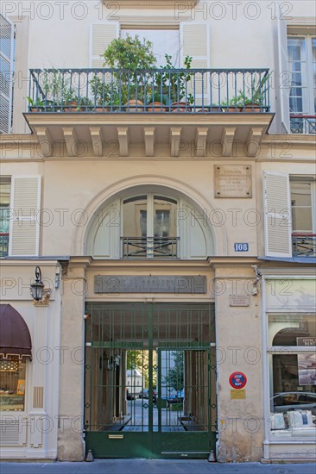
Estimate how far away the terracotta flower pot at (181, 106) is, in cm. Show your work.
Edge pixels: (171, 108), (191, 108)
True size ≈ 38.5 cm
Apparent size = 191 − 171 = 20 px
Focal length ≈ 600 px
Depth = focal length × true size / apparent size = 600 × 38.5 / 20 = 1155.0 cm
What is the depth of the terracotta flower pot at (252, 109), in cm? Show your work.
Edge pixels: (242, 109), (261, 109)
True size ≈ 36.0 cm
Apparent size = 261 − 242 = 19 px
Depth = focal length × true size / apparent size = 600 × 36.0 / 19 = 1136.8 cm
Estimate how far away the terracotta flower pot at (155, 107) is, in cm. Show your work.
Edge pixels: (147, 108), (165, 108)
True size ≈ 34.8 cm
Apparent size = 165 − 147 = 18 px
Depth = focal length × true size / apparent size = 600 × 34.8 / 18 = 1160.0 cm
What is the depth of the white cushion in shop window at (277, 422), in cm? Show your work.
Edge pixels: (278, 412), (278, 430)
True size ≈ 31.3 cm
Apparent size = 430 − 412 = 18 px
Depth = focal length × true size / apparent size = 600 × 31.3 / 18 = 1043.3 cm
